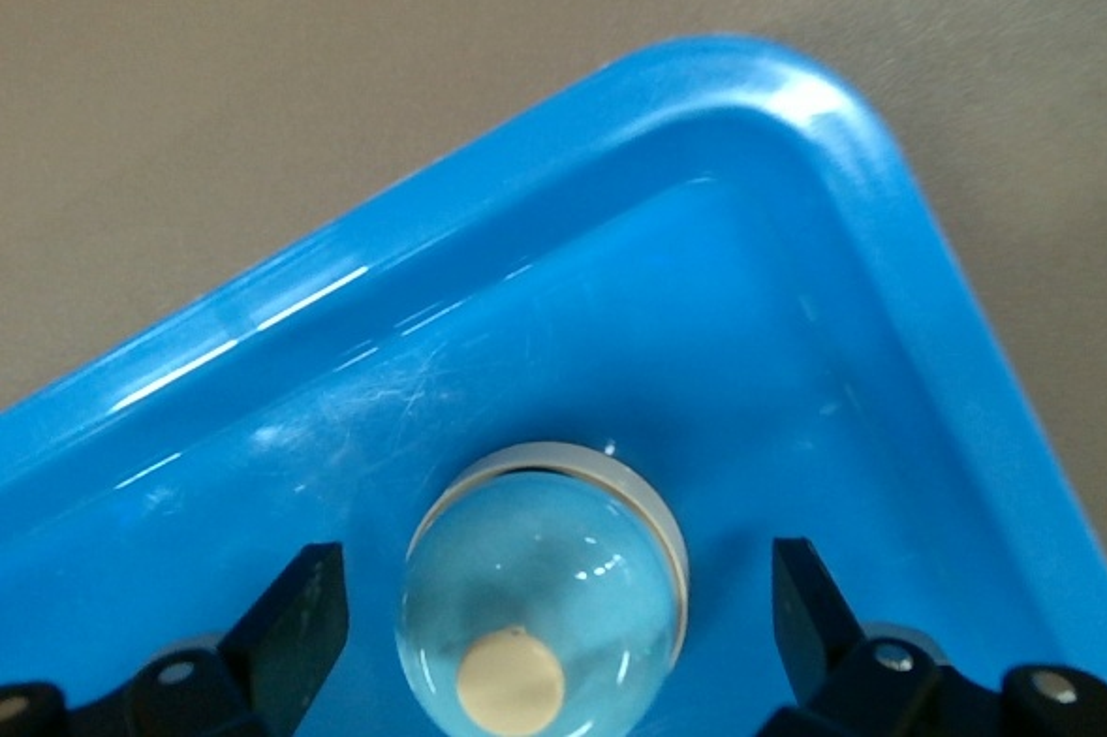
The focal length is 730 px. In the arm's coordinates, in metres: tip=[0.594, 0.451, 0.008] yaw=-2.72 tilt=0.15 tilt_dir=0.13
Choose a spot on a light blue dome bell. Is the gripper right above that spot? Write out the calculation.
Light blue dome bell: pixel (545, 596)
Where the gripper would land: (557, 553)
Gap right in the picture: about 0.003 m
Gap up in the picture: about 0.004 m
Picture right, in the arm's axes = (cos(yaw), sin(yaw)) = (cos(-2.72), sin(-2.72)) = (-0.912, -0.409)
Picture up, in the arm's axes = (-sin(yaw), cos(yaw)) = (0.409, -0.912)
Move = gap right * picture right + gap up * picture up = 0.003 * (-0.912, -0.409) + 0.004 * (0.409, -0.912) = (-0.001, -0.005) m
Target = tip + move = (0.594, 0.451) + (-0.001, -0.005) = (0.593, 0.446) m
Length of the move = sqrt((-0.001)^2 + (-0.005)^2) = 0.005 m
Lined up (within 0.02 m)? 0.005 < 0.02, so yes
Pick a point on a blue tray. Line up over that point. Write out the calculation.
Blue tray: pixel (752, 70)
Where the gripper would land: (557, 553)
Gap right in the picture: about 0.041 m
Gap up in the picture: about 0.101 m
Picture right, in the arm's axes = (cos(yaw), sin(yaw)) = (cos(-2.72), sin(-2.72)) = (-0.912, -0.409)
Picture up, in the arm's axes = (-sin(yaw), cos(yaw)) = (0.409, -0.912)
Move = gap right * picture right + gap up * picture up = 0.041 * (-0.912, -0.409) + 0.101 * (0.409, -0.912) = (0.004, -0.109) m
Target = tip + move = (0.594, 0.451) + (0.004, -0.109) = (0.598, 0.342) m
Length of the move = sqrt(0.004^2 + (-0.109)^2) = 0.109 m
Lined up before moving (within 0.02 m)? 0.109 >= 0.02, so no
